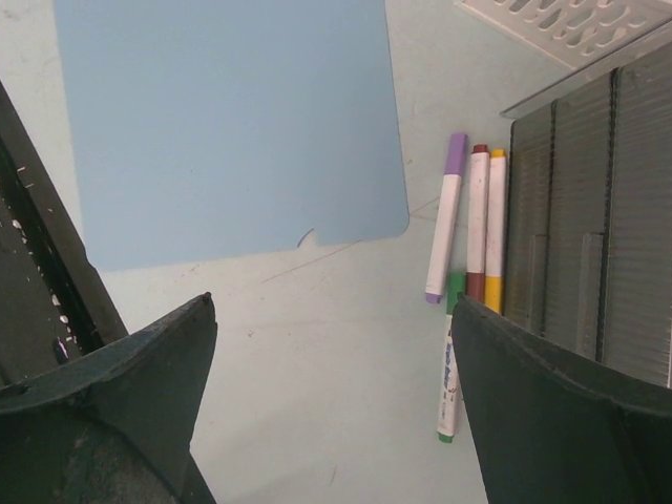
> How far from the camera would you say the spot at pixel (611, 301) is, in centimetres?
roughly 22.1 centimetres
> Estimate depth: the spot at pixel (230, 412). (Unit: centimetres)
roughly 31.1 centimetres
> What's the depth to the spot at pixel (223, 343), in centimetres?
roughly 30.9 centimetres
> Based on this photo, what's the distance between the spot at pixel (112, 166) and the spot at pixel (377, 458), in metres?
roughly 0.273 metres
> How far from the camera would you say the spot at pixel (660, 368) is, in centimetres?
roughly 18.7 centimetres
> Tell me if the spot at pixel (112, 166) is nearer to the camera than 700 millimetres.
yes
